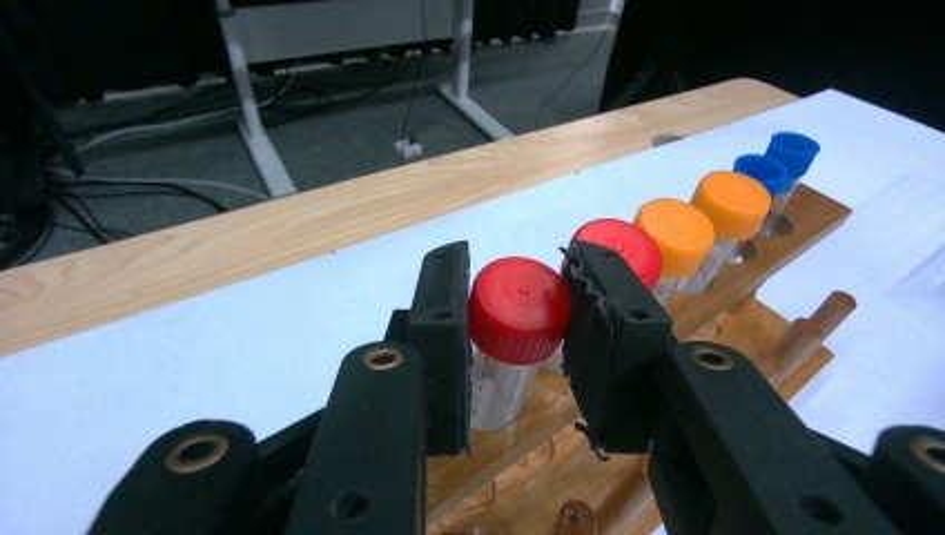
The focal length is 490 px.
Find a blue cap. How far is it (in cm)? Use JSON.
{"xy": [792, 148], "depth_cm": 17.9}
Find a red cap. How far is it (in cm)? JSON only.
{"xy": [520, 299], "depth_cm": 9.5}
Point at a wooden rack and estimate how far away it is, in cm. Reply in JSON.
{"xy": [509, 495], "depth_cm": 18.2}
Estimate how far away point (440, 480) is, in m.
0.115
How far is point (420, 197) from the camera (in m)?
0.379
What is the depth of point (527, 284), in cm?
9.8
